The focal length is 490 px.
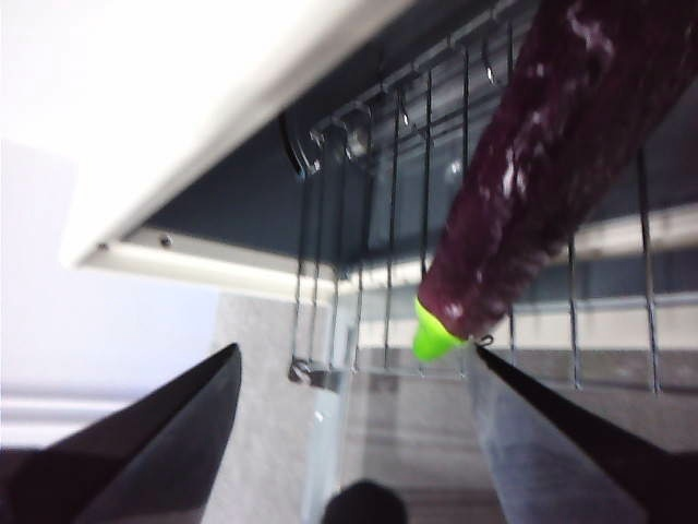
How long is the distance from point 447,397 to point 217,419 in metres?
0.203

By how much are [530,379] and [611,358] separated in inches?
5.08

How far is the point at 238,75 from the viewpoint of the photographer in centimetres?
14.6

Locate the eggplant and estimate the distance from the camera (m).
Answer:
[545,153], 0.138 m

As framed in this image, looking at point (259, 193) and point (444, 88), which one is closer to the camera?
point (444, 88)

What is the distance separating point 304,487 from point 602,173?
337 mm

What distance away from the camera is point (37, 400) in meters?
1.028

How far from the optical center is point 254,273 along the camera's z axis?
30.6 centimetres

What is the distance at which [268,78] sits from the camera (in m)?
0.143

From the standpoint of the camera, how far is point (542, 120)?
0.442 ft

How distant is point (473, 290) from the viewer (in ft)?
0.535

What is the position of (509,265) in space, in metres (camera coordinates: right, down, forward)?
(0.049, 0.002, 0.158)

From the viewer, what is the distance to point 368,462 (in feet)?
1.111

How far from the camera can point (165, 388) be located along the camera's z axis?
101mm

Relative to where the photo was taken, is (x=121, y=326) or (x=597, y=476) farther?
(x=121, y=326)

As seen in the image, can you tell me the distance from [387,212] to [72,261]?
184 mm

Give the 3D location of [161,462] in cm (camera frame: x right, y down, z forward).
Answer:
(-3.4, 3.5, 8.6)

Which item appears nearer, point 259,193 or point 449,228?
point 449,228
